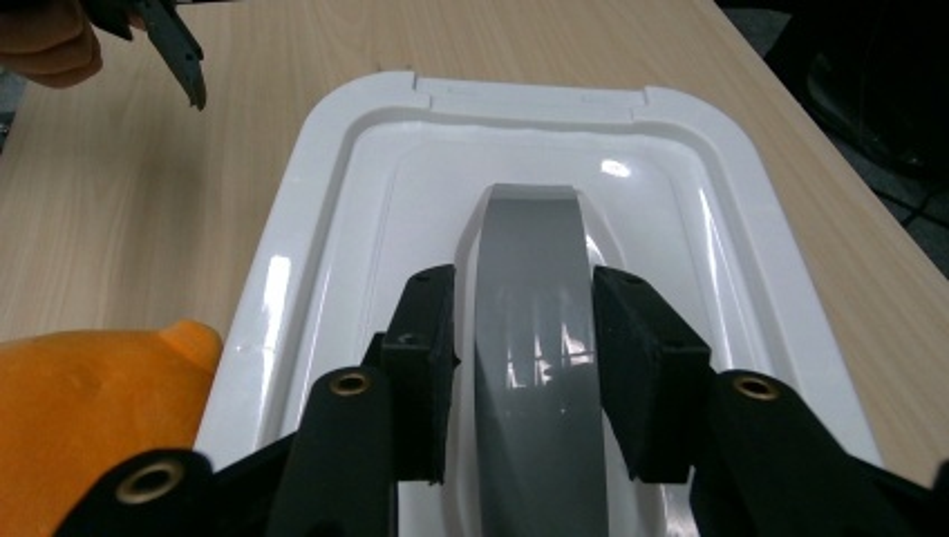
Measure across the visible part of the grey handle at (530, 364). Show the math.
Real size ≈ 2.1 cm
Edge pixels: (478, 367), (595, 361)
Size in the image = √((595 − 478)² + (367 − 361)²) = 117 px
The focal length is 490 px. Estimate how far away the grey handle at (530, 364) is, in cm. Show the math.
Distance = focal length × real size ÷ size in the image = 490 × 2.1 ÷ 117 = 8.8 cm
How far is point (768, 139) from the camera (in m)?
0.38
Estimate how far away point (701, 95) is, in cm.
40.7
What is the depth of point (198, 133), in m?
0.35
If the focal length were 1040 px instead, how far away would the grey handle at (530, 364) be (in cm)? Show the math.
Distance = focal length × real size ÷ size in the image = 1040 × 2.1 ÷ 117 = 18.7 cm
